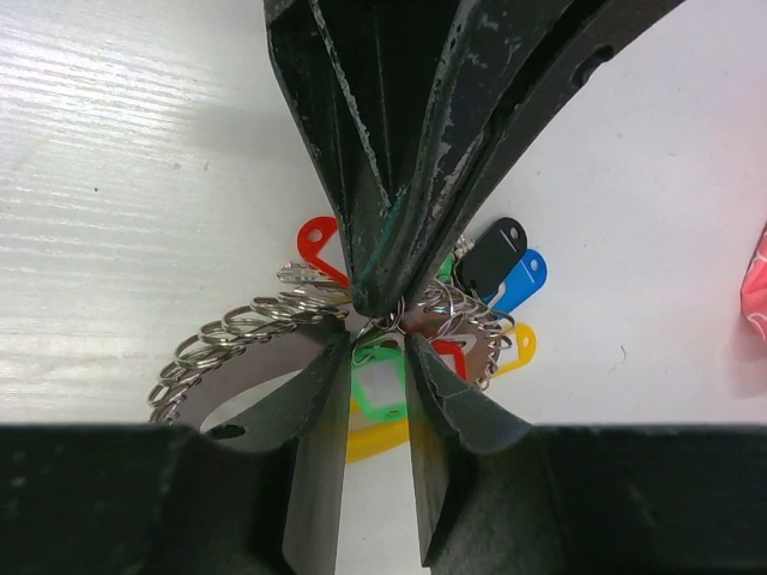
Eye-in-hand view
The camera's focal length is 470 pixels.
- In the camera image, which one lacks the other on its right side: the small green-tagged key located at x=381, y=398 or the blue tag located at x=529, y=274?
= the blue tag
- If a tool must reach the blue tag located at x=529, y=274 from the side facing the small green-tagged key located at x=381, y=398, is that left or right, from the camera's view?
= left
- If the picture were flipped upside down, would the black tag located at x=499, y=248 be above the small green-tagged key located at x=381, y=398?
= no
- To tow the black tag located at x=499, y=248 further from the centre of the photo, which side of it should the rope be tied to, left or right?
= right
